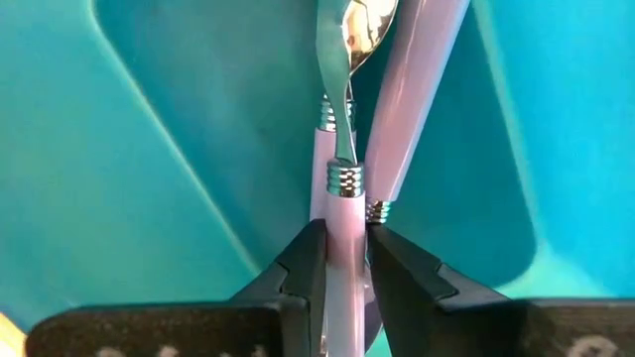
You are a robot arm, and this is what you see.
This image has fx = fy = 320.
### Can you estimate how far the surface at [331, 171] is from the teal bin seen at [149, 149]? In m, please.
approximately 0.067 meters

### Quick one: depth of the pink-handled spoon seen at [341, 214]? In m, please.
approximately 0.095 meters

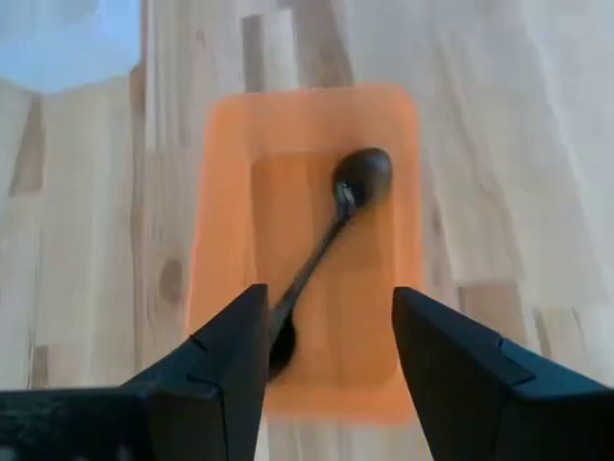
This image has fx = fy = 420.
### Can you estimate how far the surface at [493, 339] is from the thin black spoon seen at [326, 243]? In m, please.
approximately 0.217 meters

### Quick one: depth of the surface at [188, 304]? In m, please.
approximately 0.298 meters

